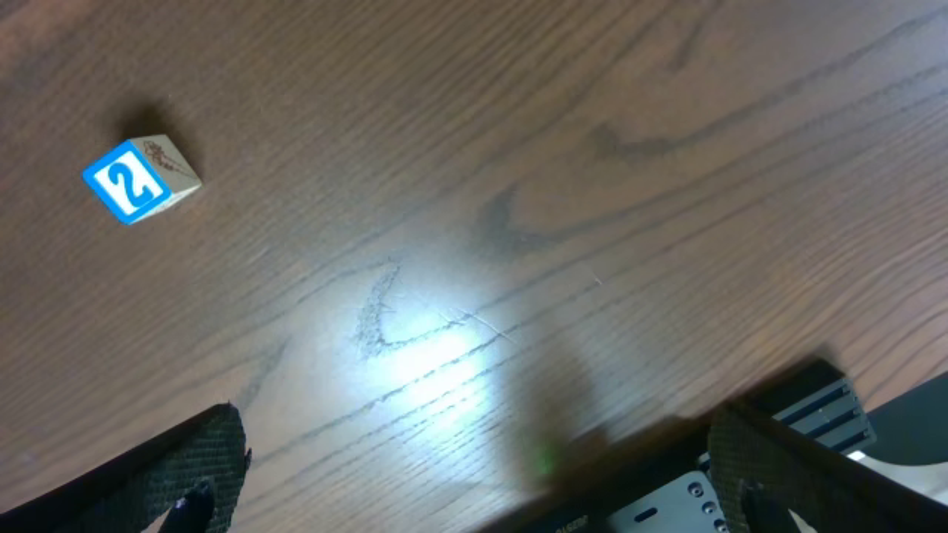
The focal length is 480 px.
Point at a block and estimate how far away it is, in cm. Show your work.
Position in the image: (142, 176)
Endpoints: (106, 204), (178, 152)
Apparent span = √((178 − 106)² + (204 − 152)²) = 89 px
True span ≈ 4.0 cm
Distance from the camera = focal length × true span ÷ apparent span = 480 × 4.0 ÷ 89 = 21.6 cm
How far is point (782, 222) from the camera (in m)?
0.272
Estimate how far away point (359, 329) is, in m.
0.280
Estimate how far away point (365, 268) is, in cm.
26.8
